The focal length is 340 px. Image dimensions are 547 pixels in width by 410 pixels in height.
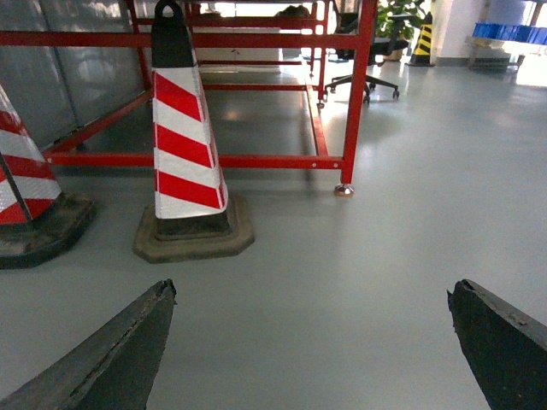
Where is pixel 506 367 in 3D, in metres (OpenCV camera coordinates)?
(0.051, 0.035, 0.077)

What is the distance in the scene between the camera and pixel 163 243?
104.1 cm

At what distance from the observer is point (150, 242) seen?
1.05m

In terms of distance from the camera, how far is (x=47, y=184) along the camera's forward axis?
107.5 cm

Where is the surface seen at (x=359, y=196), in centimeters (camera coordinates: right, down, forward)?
(32.2, -6.7, 137.7)

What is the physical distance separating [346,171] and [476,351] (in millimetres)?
1275

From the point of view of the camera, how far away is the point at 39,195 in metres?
1.04

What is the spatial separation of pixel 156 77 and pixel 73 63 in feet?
4.06

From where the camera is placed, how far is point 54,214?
109.3 cm

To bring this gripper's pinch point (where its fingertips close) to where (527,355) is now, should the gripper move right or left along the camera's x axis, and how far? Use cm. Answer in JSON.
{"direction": "right", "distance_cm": 4.2}

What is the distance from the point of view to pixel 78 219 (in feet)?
3.61

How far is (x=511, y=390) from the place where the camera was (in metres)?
0.08

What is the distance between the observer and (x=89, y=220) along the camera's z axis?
3.867 feet

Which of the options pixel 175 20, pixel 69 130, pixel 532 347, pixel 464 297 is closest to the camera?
pixel 532 347

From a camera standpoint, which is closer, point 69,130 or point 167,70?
point 167,70

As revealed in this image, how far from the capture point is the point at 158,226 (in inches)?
41.01

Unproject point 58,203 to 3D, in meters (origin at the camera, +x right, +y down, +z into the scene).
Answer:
(-0.728, -0.030, 1.123)

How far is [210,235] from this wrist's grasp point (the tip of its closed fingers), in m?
0.99

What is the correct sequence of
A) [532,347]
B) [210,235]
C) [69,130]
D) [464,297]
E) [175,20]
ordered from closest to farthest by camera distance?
[532,347], [464,297], [175,20], [210,235], [69,130]

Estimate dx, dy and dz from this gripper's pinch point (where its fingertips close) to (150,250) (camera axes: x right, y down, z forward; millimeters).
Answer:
(-388, 90, 909)

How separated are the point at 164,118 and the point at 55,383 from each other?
93.0cm

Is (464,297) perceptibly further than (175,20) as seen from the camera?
No

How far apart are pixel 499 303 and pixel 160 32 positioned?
951 mm

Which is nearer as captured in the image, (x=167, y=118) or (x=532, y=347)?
(x=532, y=347)

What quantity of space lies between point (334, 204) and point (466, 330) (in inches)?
48.80

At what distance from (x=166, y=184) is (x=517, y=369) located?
0.99 meters

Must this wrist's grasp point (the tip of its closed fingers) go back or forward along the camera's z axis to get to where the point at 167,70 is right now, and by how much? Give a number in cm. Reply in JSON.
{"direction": "forward", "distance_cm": 76.6}
